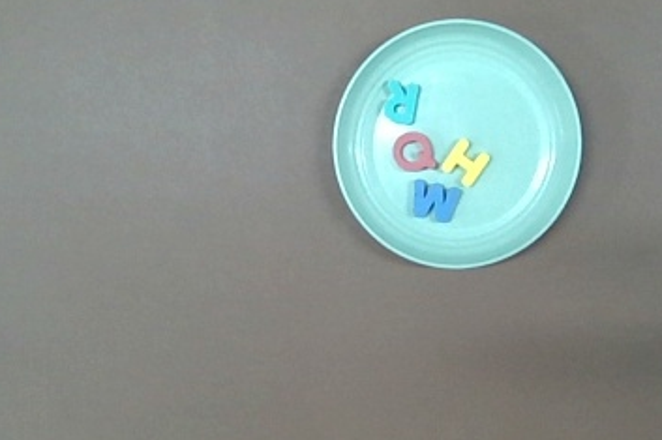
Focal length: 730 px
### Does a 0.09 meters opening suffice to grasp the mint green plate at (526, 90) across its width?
Nope.

